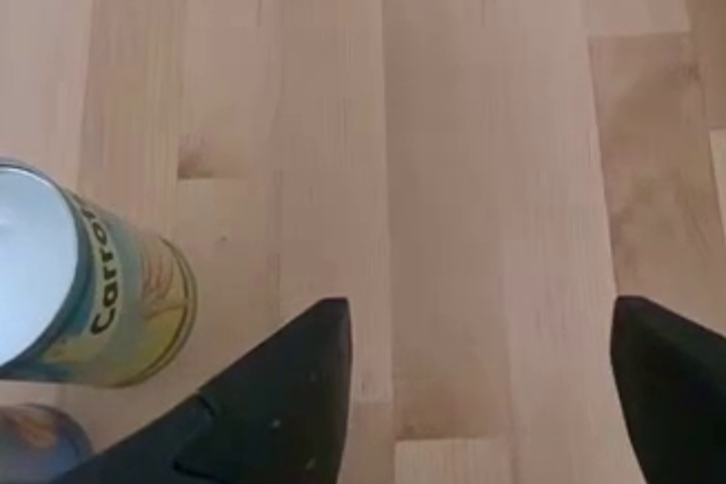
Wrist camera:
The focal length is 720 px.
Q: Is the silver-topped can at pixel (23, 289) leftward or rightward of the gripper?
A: left
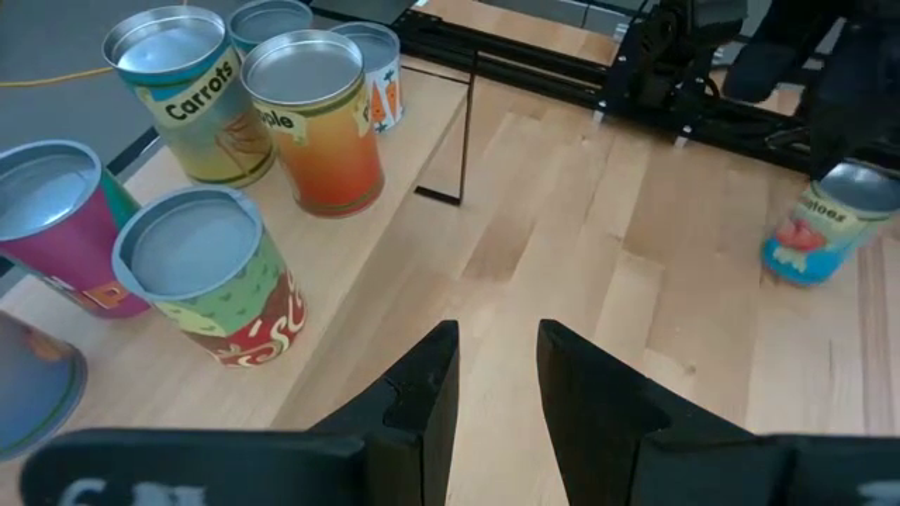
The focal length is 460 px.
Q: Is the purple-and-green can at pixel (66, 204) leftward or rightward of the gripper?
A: left
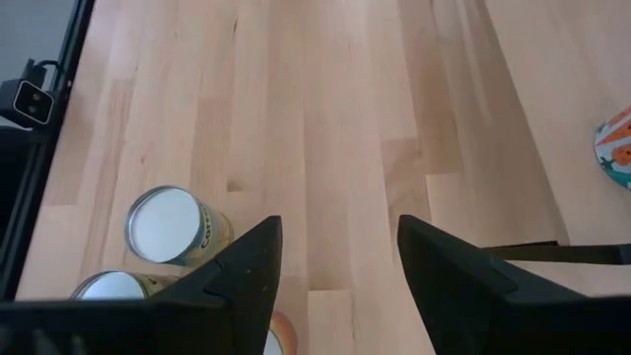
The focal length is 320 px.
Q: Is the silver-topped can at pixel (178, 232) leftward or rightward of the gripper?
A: left
